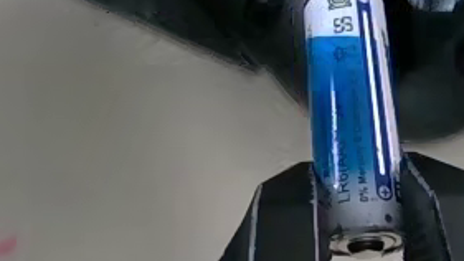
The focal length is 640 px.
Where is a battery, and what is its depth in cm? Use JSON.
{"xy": [352, 98], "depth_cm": 10.0}
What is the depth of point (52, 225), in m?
0.165
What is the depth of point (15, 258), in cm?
16.7
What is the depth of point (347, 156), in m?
0.096
